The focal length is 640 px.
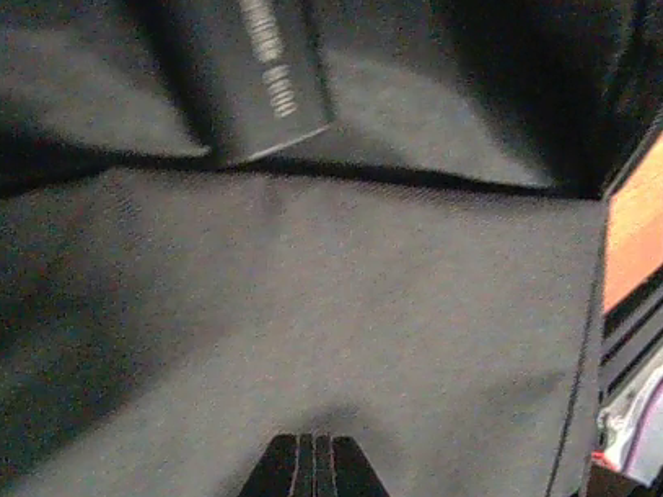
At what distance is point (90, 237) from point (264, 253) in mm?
32

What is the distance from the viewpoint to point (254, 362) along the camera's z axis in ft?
0.395

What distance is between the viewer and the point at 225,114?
9.7cm

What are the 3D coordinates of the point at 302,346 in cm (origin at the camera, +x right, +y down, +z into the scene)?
(-0.6, 1.9, 12.6)

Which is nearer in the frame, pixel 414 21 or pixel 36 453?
pixel 36 453

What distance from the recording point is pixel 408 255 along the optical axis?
0.442ft

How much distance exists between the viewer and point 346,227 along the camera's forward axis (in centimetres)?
12.6

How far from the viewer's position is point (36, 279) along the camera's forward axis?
0.092m

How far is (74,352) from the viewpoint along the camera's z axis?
3.81 inches

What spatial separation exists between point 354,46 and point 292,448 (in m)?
0.067

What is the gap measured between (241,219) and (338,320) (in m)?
0.031

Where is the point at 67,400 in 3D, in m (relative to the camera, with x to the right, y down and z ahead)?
(-0.041, 0.023, 0.097)

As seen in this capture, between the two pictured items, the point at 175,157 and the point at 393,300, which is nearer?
the point at 175,157

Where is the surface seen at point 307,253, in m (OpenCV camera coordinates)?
(-0.005, 0.001, 0.122)

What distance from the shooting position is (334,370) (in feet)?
0.429

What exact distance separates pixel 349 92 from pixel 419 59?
0.016 m

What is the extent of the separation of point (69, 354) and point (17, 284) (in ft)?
0.045

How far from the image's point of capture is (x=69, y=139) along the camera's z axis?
93 mm

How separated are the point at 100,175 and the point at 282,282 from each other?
0.130ft

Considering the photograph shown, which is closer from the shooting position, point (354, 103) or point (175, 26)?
point (175, 26)

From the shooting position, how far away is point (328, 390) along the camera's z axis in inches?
5.14
